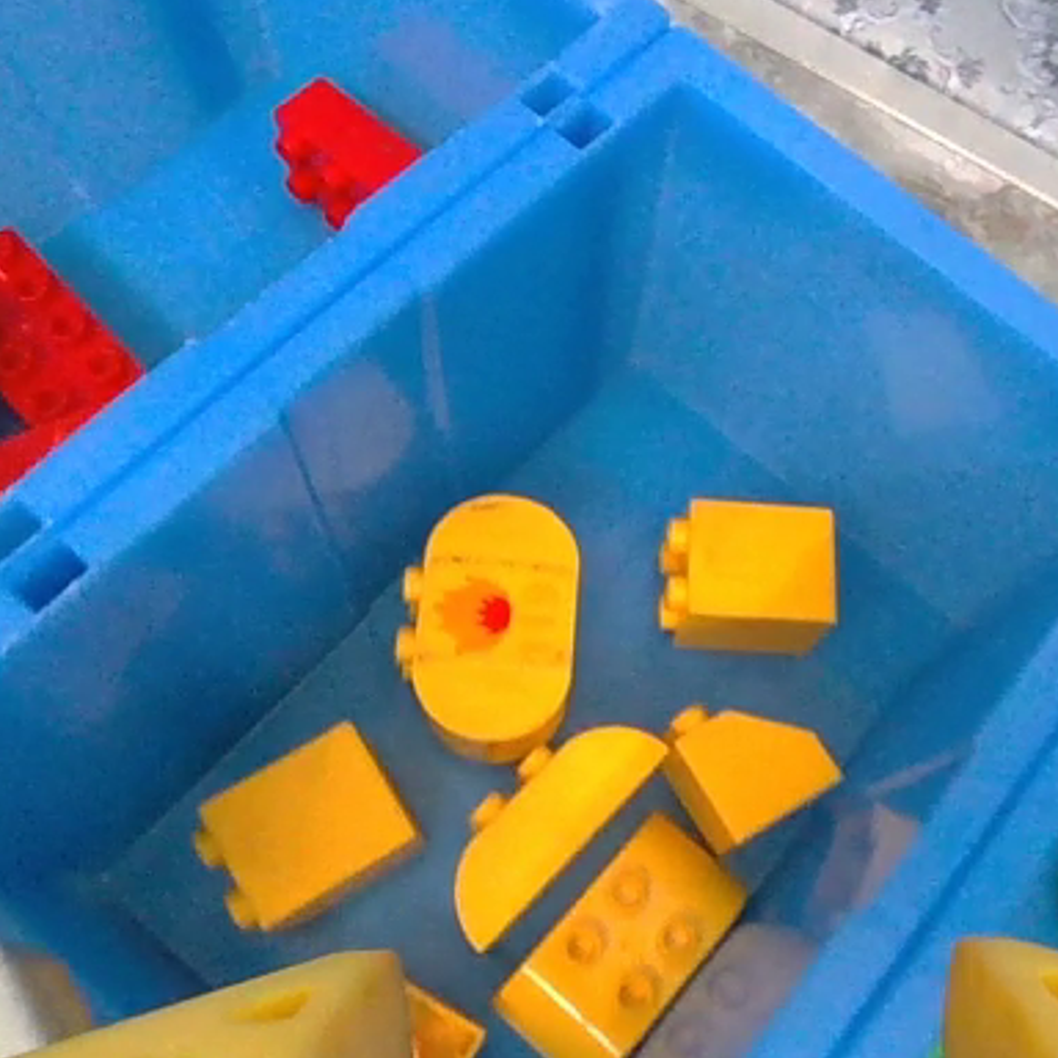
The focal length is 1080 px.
[request] left or right: which way does the square yellow brick near <318, 822> go to reach the blue bin near <684, 301>?
[reply] right
[request] To place the square yellow brick near <318, 822> at the blue bin near <684, 301>, would a person move it down or up in the picture?
[reply] up
[request] Is the square yellow brick near <318, 822> narrow enough to fit between gripper fingers that open to 2 centimeters?
[reply] no
